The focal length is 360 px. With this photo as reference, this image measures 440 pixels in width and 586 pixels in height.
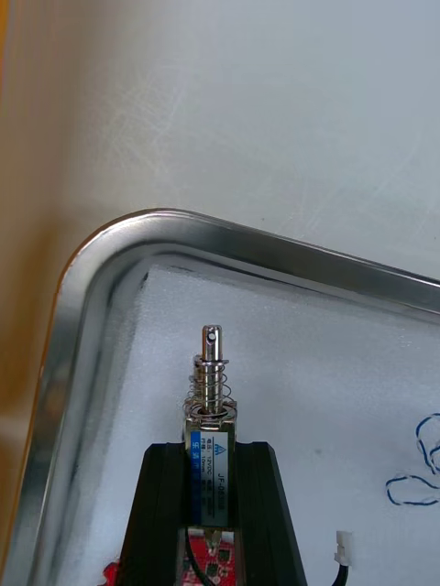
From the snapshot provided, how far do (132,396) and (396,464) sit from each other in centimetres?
13.3

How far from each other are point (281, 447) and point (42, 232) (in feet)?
0.474

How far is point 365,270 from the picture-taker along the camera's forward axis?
0.126 m

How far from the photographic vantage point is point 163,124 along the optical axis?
0.472ft

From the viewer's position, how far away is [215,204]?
5.94 inches

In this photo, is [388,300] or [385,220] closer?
[388,300]

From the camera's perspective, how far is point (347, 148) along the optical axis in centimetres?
15.1

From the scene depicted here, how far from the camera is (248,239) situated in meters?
0.123

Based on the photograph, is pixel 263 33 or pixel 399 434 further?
pixel 399 434

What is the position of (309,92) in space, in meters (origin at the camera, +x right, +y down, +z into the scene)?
(0.040, -0.078, 0.146)

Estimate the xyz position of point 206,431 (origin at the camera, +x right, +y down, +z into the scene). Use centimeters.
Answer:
(-0.1, 4.0, 9.7)

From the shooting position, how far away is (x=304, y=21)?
14.1 centimetres

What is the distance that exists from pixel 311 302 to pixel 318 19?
4.51 inches

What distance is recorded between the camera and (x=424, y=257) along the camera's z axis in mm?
161

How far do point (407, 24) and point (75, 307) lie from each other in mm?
171

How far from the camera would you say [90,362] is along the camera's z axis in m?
0.139

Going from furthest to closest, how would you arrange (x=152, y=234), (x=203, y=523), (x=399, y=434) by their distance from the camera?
(x=399, y=434)
(x=152, y=234)
(x=203, y=523)

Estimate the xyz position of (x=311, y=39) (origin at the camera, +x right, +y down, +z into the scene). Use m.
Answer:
(0.040, -0.098, 0.142)

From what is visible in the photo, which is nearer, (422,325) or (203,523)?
(203,523)

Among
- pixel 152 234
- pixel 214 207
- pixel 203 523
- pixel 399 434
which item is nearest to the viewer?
pixel 203 523

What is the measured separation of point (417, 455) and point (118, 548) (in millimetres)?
153

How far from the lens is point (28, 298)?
0.152 m

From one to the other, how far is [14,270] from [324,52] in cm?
15.5
